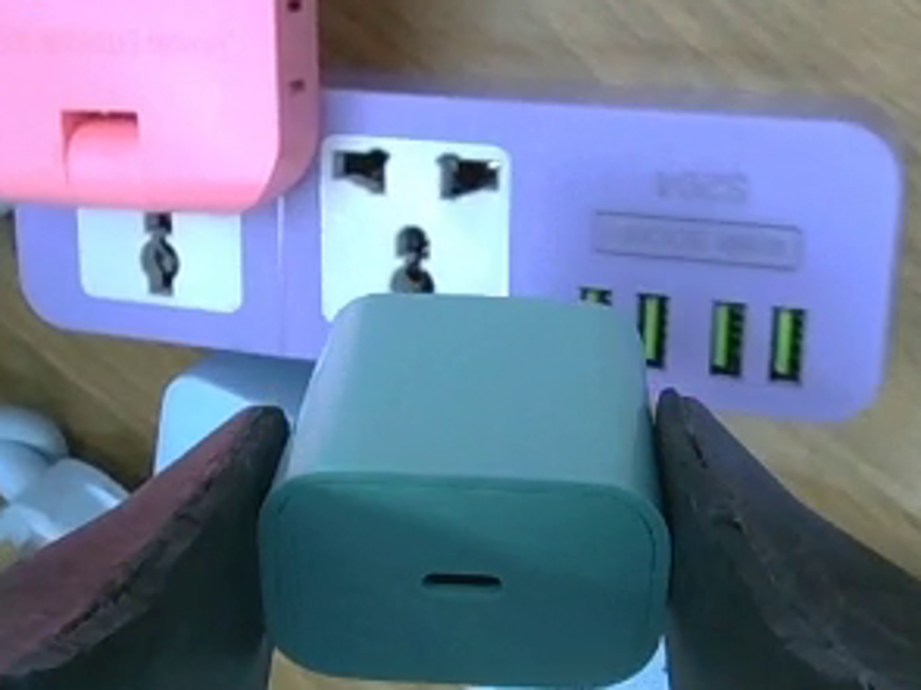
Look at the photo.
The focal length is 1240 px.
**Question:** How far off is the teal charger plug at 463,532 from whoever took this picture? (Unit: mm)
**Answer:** Approximately 124mm.

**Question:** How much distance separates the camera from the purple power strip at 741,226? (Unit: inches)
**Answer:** About 7.5in.

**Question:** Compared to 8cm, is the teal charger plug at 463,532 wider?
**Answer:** no

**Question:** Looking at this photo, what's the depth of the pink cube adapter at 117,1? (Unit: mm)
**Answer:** Roughly 195mm.

